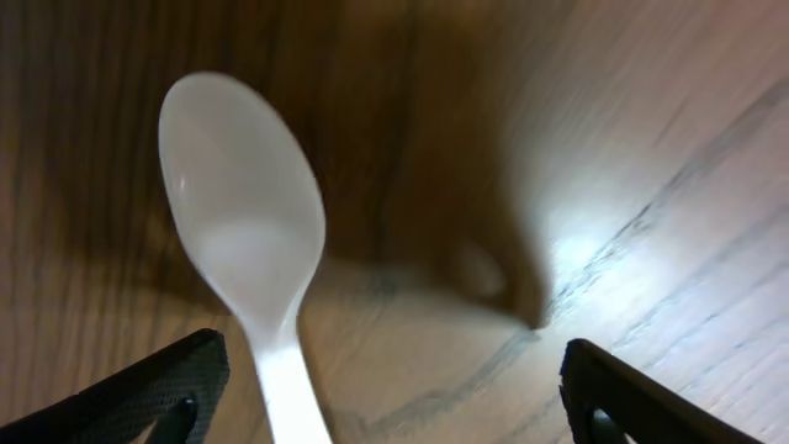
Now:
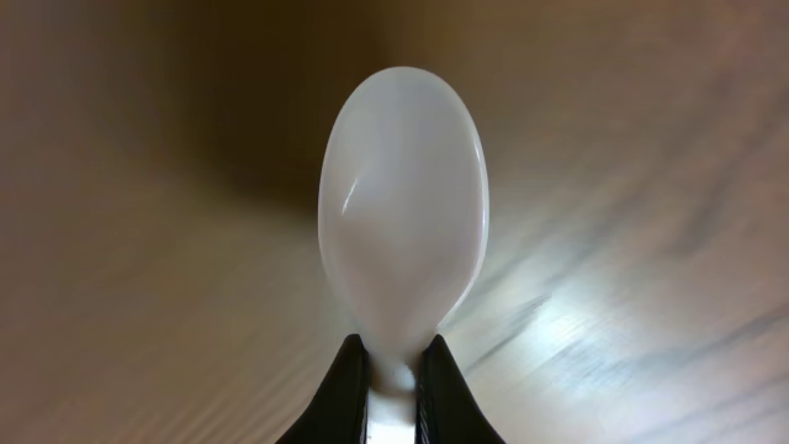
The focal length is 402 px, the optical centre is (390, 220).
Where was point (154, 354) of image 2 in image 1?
out of view
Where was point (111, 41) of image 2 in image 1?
out of view
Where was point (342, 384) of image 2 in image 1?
on the gripper
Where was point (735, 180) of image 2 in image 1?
[389, 219]
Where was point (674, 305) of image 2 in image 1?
[403, 357]
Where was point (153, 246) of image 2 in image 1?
out of view
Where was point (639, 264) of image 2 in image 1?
[339, 328]
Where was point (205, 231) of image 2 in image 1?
out of view
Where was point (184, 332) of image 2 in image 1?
out of view
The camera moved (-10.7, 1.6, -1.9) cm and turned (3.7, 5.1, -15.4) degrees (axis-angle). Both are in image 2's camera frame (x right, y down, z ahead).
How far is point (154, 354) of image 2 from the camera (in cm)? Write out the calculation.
Match in image 1: out of view, so can't triangulate
Depth by eye ≈ 14.1 cm
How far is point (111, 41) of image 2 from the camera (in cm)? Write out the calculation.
Match in image 1: out of view, so can't triangulate
Depth by eye ≈ 10.8 cm
